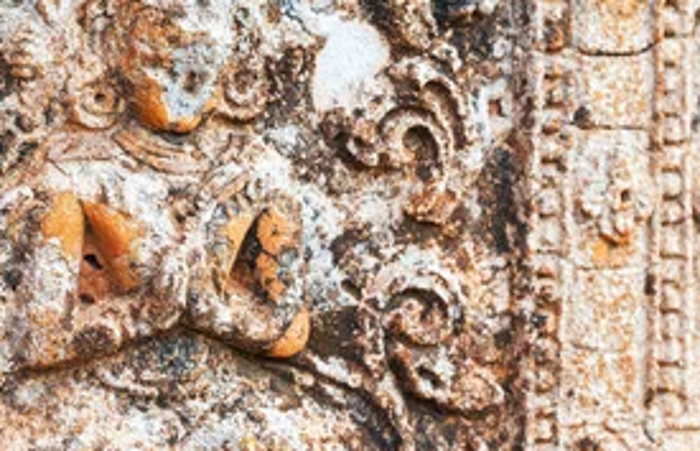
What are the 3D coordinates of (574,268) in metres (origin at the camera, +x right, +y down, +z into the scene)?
(0.42, 0.08, 4.26)

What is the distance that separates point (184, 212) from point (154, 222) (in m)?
0.06

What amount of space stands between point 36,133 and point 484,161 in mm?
852

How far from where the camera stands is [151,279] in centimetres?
401

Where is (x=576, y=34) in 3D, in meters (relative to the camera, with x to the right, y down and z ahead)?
(0.42, -0.36, 4.19)

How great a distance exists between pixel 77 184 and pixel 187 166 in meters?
0.21

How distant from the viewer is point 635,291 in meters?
4.30

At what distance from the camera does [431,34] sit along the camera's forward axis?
4.13m

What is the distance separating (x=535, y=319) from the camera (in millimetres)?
4254

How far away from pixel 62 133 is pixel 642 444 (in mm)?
1275

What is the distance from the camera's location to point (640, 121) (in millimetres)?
4245

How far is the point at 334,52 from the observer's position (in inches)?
162

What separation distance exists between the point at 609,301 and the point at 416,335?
0.39 meters

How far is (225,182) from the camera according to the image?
13.3ft

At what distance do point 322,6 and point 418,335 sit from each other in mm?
643

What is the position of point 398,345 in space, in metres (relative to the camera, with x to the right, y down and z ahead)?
(0.09, 0.23, 4.20)

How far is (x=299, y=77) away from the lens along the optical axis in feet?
13.4

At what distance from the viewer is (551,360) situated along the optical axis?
14.0 ft
